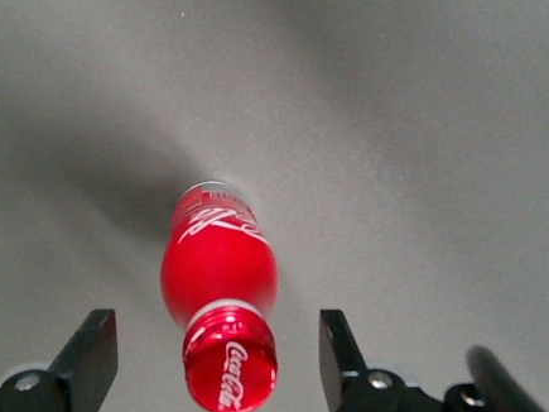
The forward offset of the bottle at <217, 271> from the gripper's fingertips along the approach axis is 22 mm.
